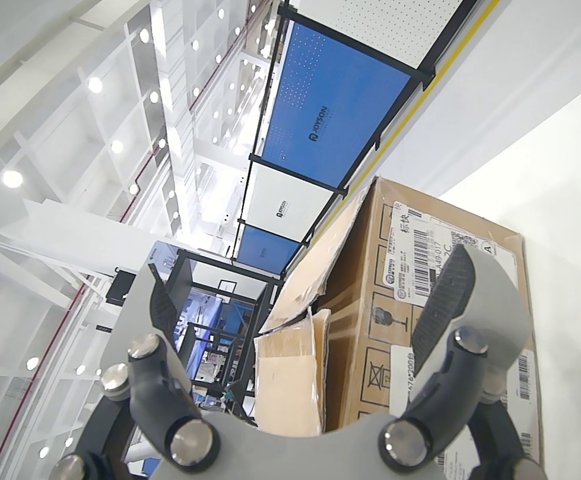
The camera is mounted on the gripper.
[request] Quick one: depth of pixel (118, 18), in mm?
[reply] about 4037 mm
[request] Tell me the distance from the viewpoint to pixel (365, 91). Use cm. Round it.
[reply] about 224 cm
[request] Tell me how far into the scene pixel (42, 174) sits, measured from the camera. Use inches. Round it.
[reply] about 171 in
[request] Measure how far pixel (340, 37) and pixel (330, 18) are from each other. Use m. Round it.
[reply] about 0.14 m
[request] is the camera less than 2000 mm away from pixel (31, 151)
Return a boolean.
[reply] false
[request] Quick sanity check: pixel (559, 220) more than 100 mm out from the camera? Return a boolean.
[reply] true
